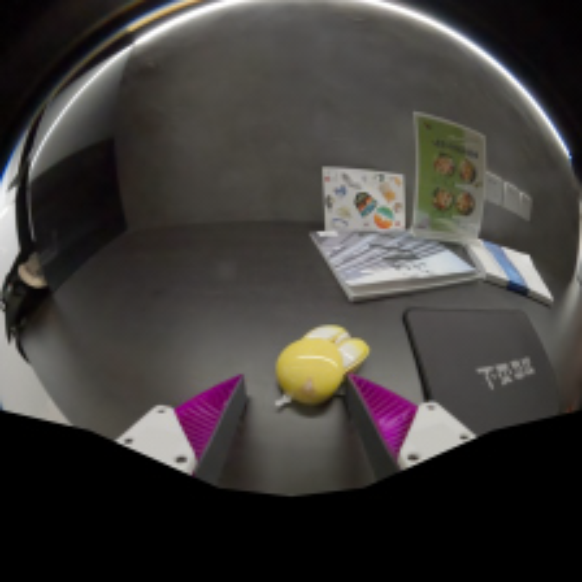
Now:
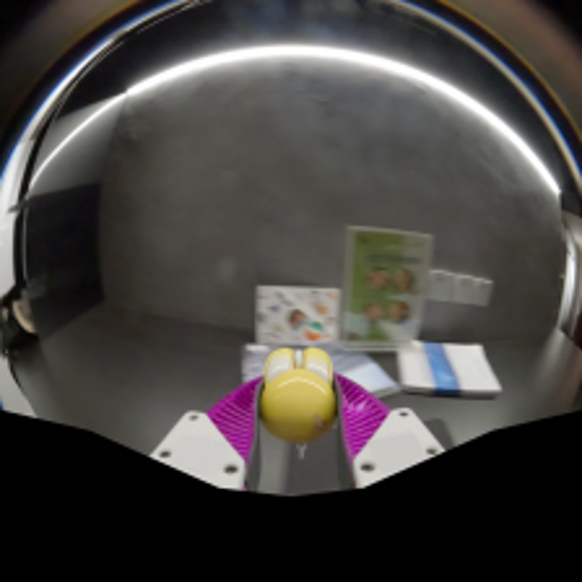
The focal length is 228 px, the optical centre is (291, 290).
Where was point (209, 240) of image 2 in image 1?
[257, 129]
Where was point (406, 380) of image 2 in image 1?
[483, 268]
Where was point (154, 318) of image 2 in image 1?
[193, 226]
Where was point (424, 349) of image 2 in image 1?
[488, 247]
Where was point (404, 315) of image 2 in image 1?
[469, 207]
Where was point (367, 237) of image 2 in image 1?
[431, 124]
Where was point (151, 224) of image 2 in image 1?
[184, 128]
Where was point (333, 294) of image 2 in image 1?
[399, 180]
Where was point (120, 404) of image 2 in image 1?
[165, 317]
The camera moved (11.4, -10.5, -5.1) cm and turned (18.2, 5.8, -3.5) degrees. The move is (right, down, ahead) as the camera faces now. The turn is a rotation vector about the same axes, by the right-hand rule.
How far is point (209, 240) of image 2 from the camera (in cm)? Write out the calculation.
Same point in image 1: (257, 129)
Lens distortion: too large to triangulate
Estimated depth ≈ 60.4 cm
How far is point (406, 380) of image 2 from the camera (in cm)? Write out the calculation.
Same point in image 1: (483, 268)
Lens distortion: too large to triangulate
Estimated depth ≈ 43.1 cm
